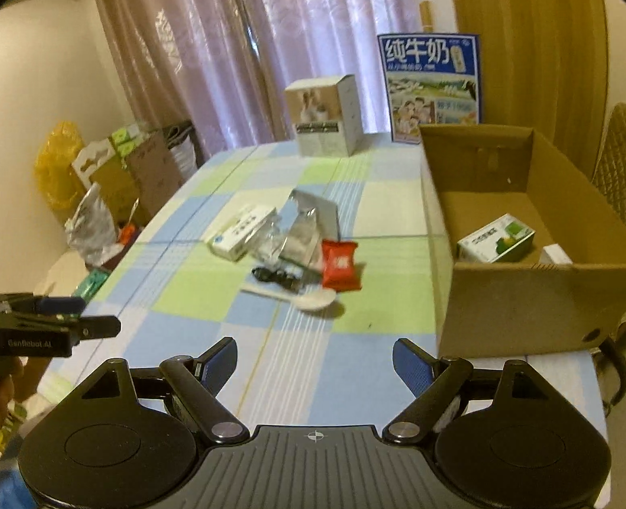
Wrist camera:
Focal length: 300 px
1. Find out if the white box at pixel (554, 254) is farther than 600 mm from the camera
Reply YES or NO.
NO
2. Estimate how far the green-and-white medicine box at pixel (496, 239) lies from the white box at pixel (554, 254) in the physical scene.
83 mm
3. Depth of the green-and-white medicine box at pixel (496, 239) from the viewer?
335 mm
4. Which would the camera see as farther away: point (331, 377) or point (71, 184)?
Point (71, 184)
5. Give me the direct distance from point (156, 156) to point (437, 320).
1389 mm
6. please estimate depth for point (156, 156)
1235 mm
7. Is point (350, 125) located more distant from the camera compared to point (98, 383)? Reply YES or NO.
YES
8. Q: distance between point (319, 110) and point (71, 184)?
1343 mm
